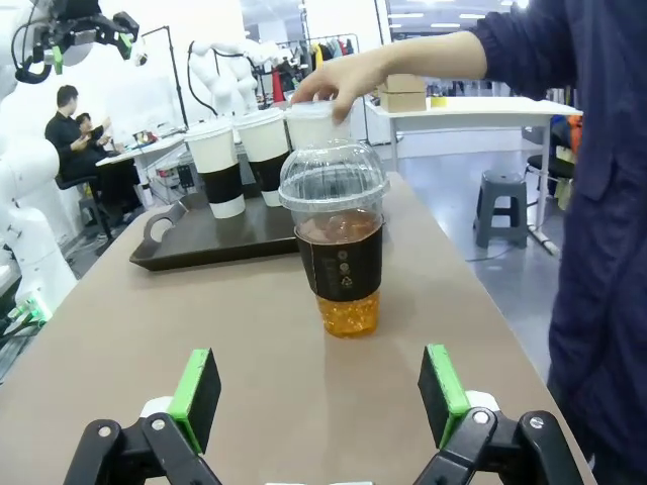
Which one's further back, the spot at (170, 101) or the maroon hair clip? No maroon hair clip in view, so I can't say.
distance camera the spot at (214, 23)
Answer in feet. Looks like 10.6 feet.
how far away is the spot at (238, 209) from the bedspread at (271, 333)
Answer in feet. I don't see any bedspread in this image.
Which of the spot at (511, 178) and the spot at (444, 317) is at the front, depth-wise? The nearer one is the spot at (444, 317).
